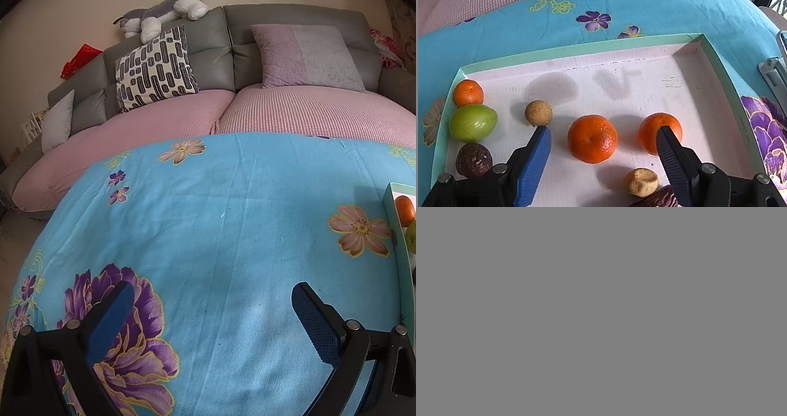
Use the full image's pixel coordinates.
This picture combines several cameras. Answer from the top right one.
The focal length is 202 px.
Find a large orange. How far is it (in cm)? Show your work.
Location: (592, 138)
Opposite edges: (567, 139), (617, 139)
Span in pixels = 617 - 567 = 50 px
Physical span ≈ 3.8 cm
Distance = focal length * physical span / span in pixels = 202 * 3.8 / 50 = 15.4 cm
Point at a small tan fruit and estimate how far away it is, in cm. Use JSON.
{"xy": [538, 112], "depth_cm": 17.4}
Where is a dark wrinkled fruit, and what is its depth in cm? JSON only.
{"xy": [473, 160], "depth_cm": 13.7}
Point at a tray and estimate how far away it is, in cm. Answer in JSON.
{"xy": [712, 92], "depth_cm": 19.0}
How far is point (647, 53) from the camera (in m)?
0.219
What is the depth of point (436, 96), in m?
0.215
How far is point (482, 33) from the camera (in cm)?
27.9
